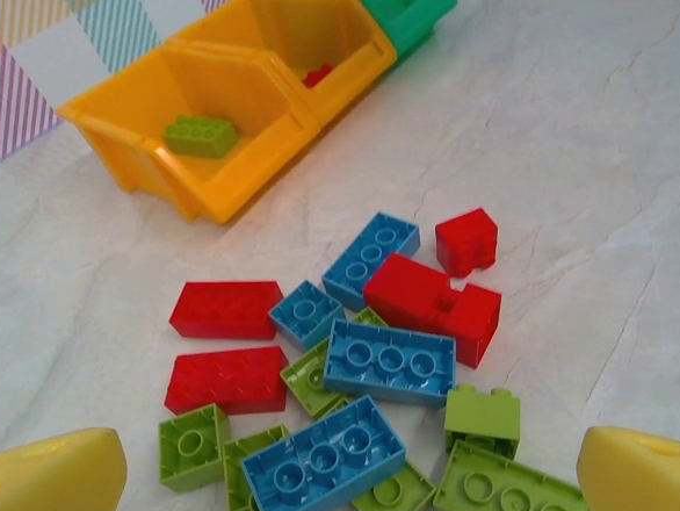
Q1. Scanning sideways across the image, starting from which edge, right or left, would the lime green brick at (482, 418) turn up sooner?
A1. right

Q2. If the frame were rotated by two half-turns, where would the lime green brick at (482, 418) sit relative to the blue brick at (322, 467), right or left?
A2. right

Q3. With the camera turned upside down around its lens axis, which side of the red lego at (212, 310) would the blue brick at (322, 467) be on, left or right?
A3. left

